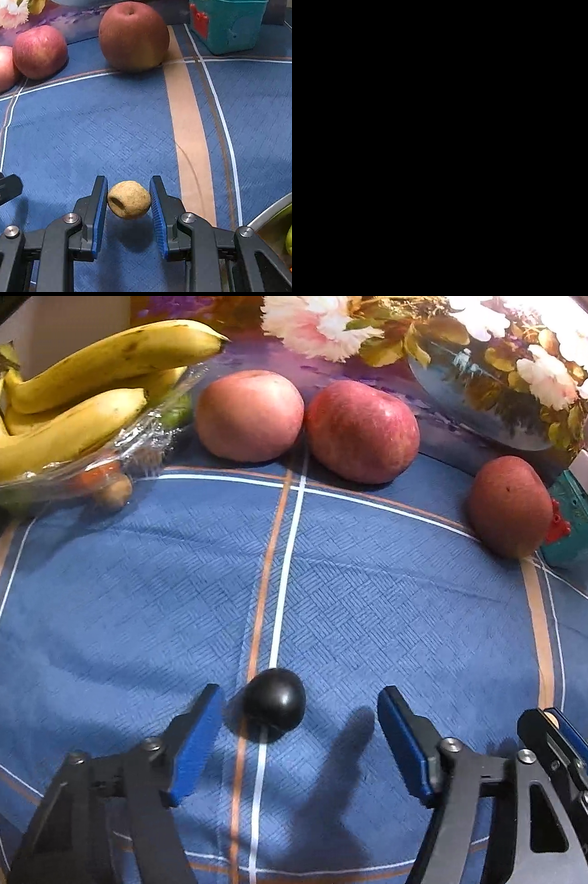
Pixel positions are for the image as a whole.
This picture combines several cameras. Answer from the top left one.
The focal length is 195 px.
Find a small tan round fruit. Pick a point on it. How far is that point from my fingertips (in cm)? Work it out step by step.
Where the fingertips would meet: pixel (128, 185), depth ≈ 12.9 cm
Small tan round fruit: pixel (129, 200), depth ≈ 10.5 cm
Ahead = object depth - fingertip depth = 10.5 - 12.9 = -2.4 cm
Right of the fingertips ≈ 0.1 cm
Down from the fingertips ≈ 0.2 cm
Total distance = √(ahead² + right² + down²) = √((-2.4)² + 0.1² + 0.2²) = 2.4 cm
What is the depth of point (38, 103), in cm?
22.0
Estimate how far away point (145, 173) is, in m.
0.152
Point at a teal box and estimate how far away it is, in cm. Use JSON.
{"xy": [226, 18], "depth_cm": 15.8}
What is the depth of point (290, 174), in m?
0.120
